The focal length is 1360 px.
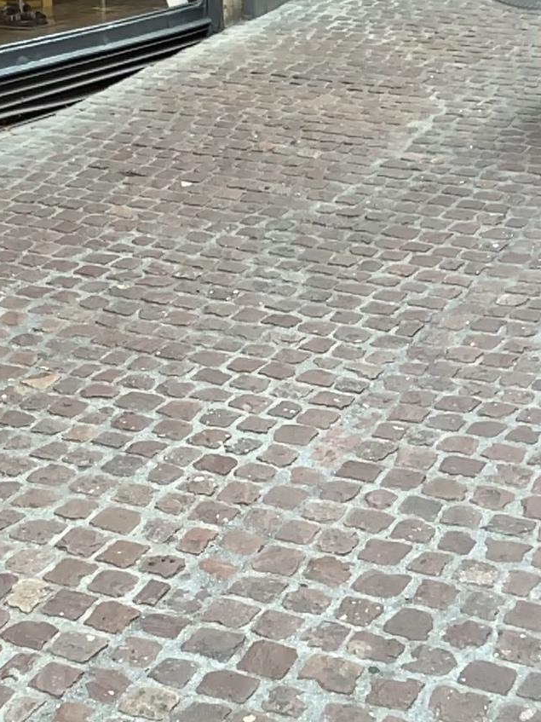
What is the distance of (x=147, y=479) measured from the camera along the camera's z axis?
3195mm

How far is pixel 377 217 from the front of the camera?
4847 mm

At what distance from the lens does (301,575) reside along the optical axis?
9.20 ft

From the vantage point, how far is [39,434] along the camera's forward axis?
11.2ft

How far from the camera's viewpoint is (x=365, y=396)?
357 centimetres

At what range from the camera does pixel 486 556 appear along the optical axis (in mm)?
2841

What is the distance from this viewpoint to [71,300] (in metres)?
4.21

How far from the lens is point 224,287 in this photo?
4285mm

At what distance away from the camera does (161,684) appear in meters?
2.49
